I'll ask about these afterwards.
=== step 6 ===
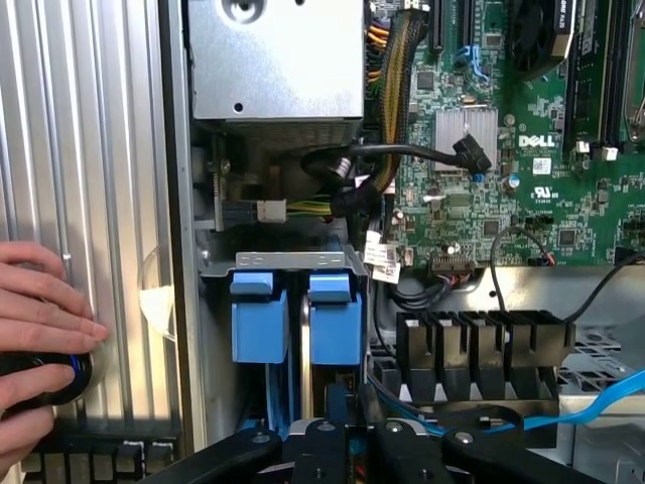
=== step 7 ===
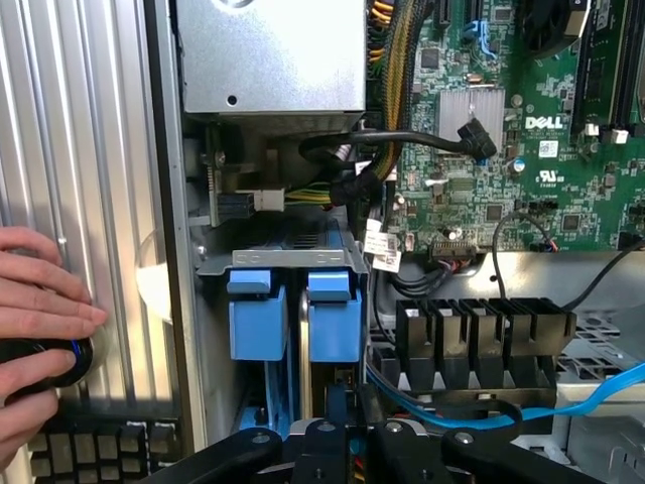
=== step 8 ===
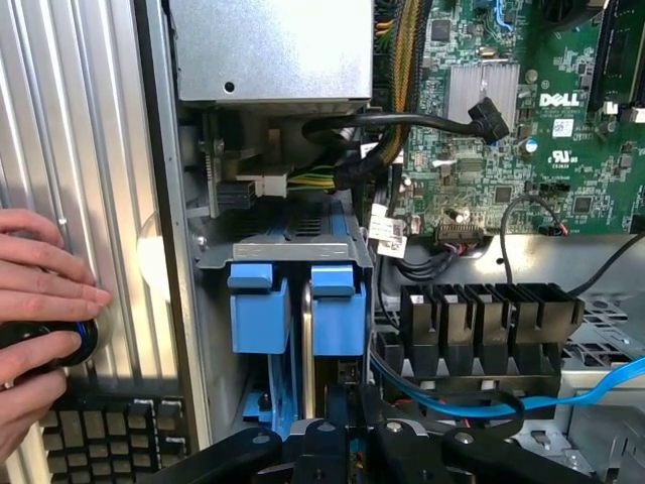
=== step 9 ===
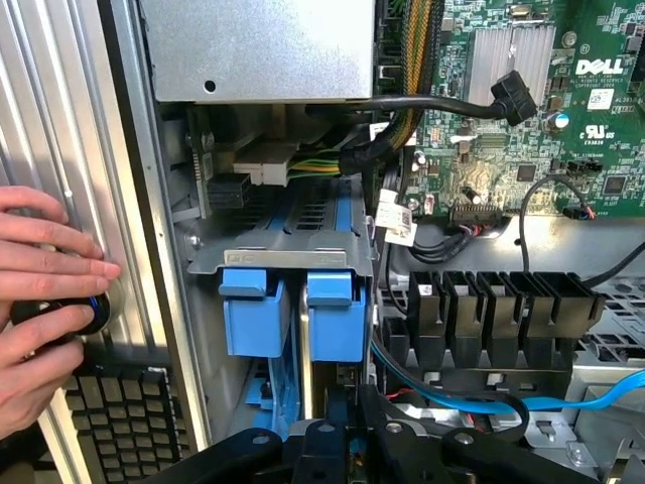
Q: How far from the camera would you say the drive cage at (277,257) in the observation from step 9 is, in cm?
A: 14.1
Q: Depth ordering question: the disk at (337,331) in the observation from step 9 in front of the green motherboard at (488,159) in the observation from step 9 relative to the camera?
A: yep
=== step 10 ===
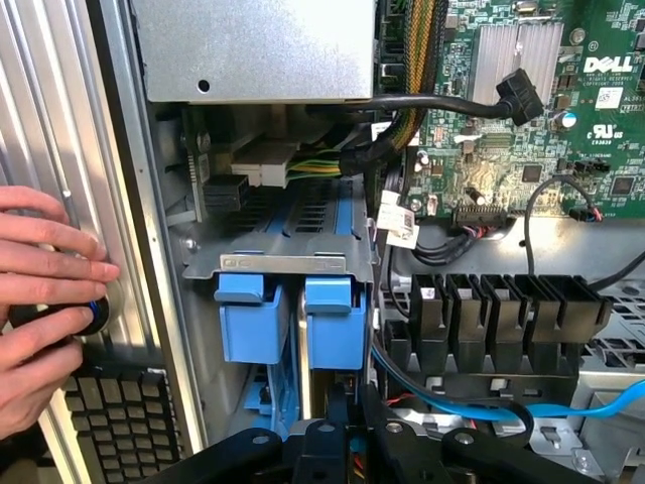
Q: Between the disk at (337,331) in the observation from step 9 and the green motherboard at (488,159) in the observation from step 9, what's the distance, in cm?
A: 17.1
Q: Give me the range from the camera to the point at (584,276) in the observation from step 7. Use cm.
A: 31.2
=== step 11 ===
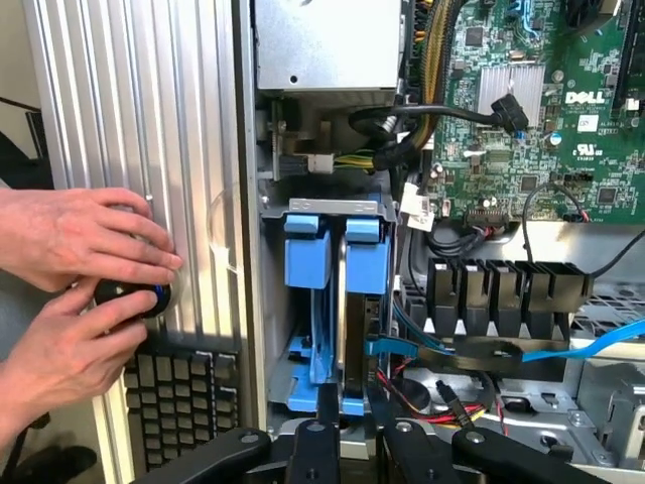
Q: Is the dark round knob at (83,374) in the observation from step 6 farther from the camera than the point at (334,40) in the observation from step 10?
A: yep
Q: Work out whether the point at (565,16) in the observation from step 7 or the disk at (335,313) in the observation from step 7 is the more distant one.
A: point at (565,16) in the observation from step 7
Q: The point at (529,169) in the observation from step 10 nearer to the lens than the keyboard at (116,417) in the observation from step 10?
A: yep
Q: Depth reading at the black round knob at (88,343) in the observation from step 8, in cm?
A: 31.3
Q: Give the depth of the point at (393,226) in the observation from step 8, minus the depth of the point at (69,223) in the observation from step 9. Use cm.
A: -9.4
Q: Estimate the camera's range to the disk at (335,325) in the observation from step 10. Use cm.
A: 14.4
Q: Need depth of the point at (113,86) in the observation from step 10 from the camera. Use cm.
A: 10.5
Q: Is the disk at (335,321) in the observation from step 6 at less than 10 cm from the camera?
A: nope
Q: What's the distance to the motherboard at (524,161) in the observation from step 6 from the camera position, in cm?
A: 28.7
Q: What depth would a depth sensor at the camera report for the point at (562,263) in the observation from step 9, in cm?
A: 29.4
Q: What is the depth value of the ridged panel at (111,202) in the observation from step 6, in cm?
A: 31.6
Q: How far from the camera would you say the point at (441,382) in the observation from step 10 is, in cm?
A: 21.9
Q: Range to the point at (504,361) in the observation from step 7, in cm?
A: 23.4
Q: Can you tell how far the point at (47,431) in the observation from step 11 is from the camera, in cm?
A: 162.0
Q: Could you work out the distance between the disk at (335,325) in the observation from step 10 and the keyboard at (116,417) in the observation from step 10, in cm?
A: 30.5
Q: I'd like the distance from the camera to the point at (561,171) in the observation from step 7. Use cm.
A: 28.2
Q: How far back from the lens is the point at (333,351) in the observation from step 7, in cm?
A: 16.1
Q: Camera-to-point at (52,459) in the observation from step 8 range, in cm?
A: 33.5
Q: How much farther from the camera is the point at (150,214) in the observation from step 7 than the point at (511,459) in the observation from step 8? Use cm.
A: 21.8
